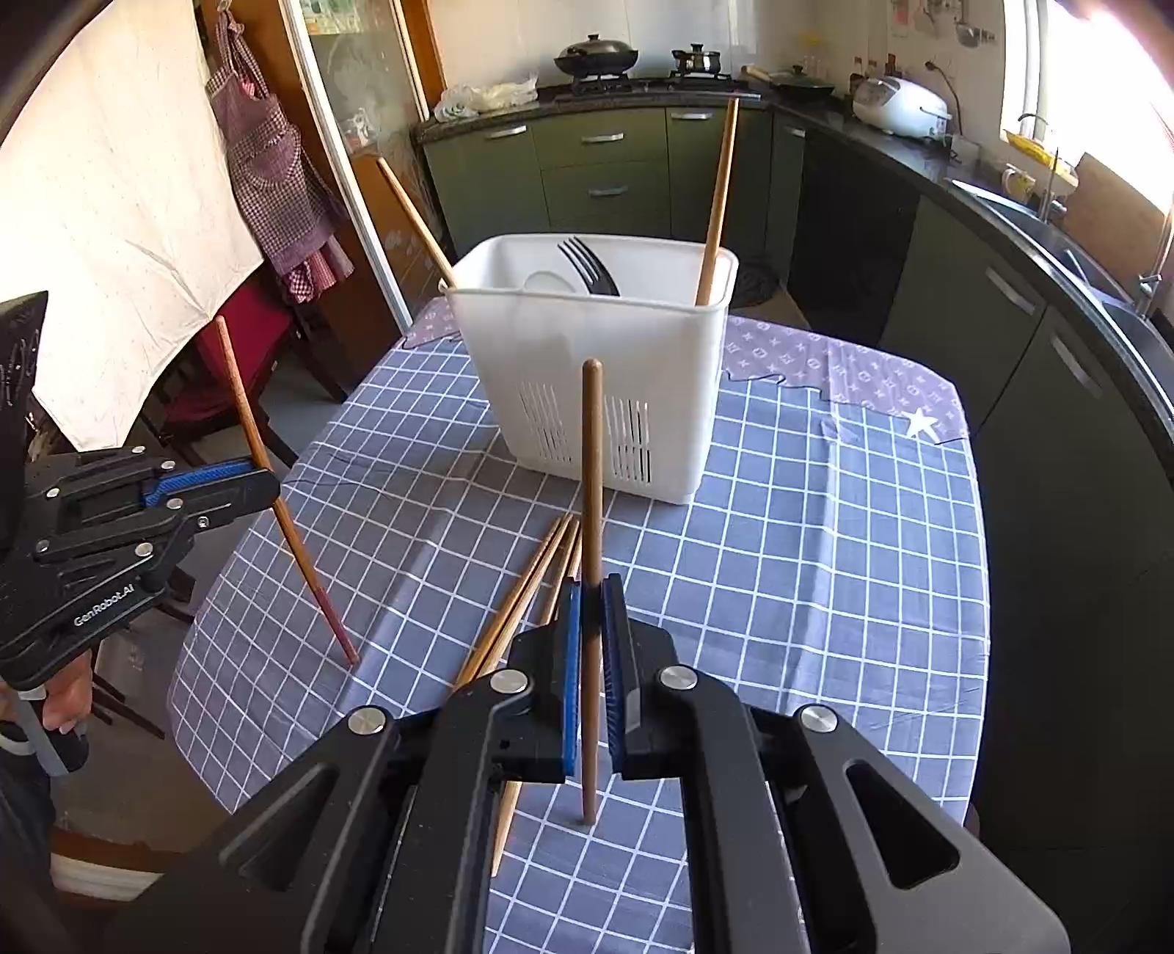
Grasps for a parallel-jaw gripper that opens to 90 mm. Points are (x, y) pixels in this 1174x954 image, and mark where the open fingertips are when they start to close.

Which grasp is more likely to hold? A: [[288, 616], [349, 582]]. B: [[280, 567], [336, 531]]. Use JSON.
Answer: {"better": "B", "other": "misses"}

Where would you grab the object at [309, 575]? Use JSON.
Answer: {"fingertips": [[269, 581], [324, 511]]}

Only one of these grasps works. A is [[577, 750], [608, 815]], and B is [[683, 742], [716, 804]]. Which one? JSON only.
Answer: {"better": "A", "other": "misses"}

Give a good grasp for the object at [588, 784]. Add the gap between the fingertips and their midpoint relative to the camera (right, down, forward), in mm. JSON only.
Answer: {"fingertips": [[562, 782], [621, 795]], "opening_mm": 28, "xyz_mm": [4, 139, 172]}

